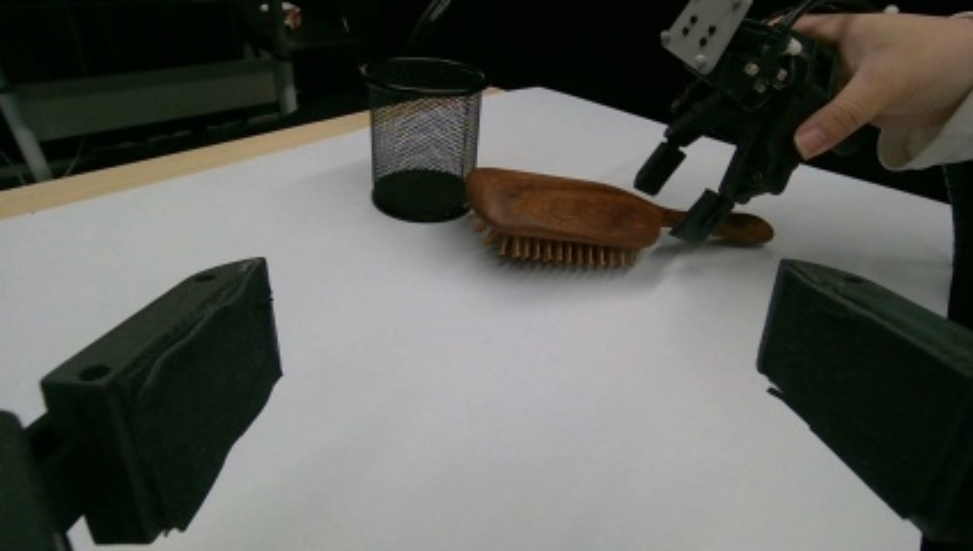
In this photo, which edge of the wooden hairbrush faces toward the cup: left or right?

Left.

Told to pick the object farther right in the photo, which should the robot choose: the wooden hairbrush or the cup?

The wooden hairbrush.

